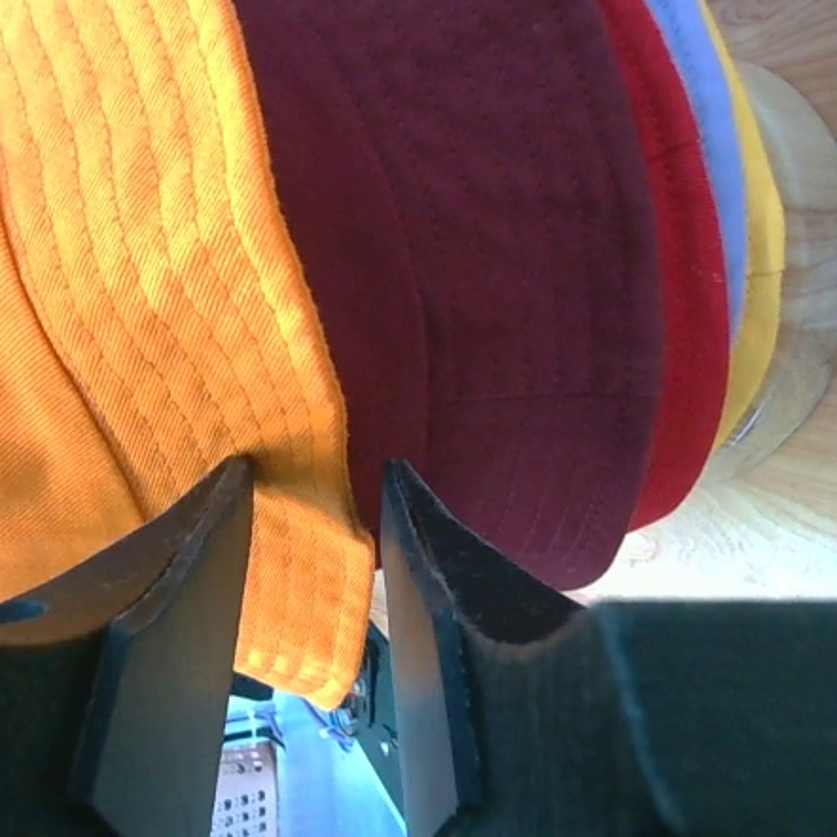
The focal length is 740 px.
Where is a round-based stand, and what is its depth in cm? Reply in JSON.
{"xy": [803, 150], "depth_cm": 21.0}
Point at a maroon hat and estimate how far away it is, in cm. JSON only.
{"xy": [463, 192], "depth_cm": 15.0}
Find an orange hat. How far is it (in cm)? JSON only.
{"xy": [31, 305], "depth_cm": 14.1}
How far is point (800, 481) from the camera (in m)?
0.227
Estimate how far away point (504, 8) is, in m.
0.144
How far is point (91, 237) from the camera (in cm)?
13.5
